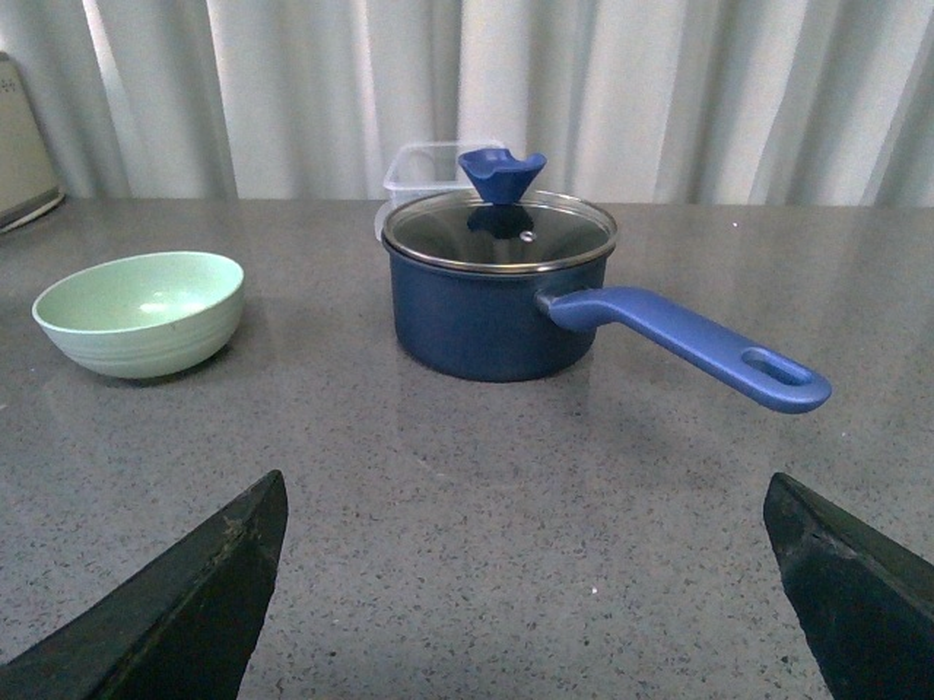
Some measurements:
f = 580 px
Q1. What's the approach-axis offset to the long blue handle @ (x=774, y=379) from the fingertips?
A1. About 12.7 cm, forward only.

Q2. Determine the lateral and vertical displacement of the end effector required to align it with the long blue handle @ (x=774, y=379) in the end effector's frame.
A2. The gripper should go 11.8 cm right and 5.8 cm down.

